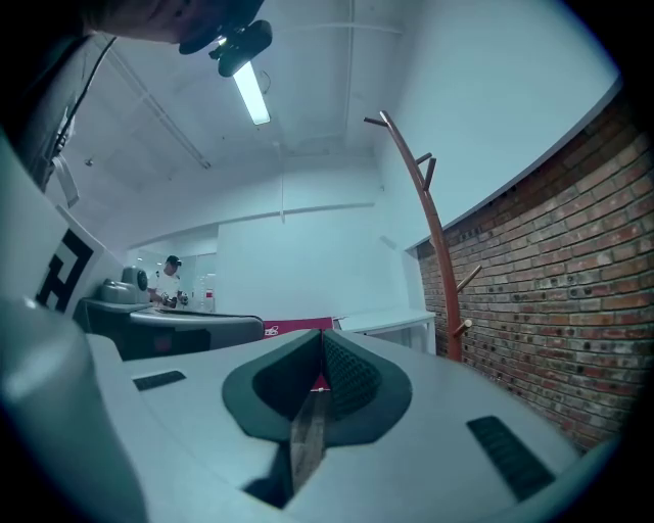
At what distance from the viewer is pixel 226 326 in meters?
0.087

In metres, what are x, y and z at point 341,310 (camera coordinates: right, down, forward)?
(0.204, 0.590, 1.690)

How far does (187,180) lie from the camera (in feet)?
7.245

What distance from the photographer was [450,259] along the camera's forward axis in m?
0.316

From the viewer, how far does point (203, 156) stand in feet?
6.529

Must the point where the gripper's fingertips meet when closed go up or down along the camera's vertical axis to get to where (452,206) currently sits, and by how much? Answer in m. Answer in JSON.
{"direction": "up", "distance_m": 0.412}

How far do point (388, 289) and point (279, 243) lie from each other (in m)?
1.438

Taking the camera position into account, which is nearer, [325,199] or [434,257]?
[434,257]

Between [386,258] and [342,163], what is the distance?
151.4cm

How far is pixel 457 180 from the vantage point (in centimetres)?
76.4

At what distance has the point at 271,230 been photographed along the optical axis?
75.69 inches

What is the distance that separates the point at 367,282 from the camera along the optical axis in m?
1.746

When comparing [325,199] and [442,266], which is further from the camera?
[325,199]

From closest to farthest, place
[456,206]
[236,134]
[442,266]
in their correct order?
[442,266] → [456,206] → [236,134]

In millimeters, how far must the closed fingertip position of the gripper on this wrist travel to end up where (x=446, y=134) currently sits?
1380

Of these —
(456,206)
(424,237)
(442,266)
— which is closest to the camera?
(442,266)

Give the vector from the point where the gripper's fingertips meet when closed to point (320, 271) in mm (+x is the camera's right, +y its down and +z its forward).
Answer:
(-33, 102, 1688)

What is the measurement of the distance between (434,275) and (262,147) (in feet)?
9.718

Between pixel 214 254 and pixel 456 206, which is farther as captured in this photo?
pixel 214 254

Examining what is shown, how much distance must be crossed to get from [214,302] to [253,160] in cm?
222.4

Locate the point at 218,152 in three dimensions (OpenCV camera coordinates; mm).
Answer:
(-1774, -1773, 1998)

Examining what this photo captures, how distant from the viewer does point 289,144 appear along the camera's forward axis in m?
2.014

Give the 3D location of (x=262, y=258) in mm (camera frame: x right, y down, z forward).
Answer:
(-769, 12, 1852)

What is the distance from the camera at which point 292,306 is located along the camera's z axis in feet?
5.632

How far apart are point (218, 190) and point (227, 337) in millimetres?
2832

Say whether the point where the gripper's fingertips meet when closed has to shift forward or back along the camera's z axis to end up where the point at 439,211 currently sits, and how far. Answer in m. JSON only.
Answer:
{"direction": "forward", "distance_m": 0.900}

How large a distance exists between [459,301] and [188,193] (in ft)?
13.188
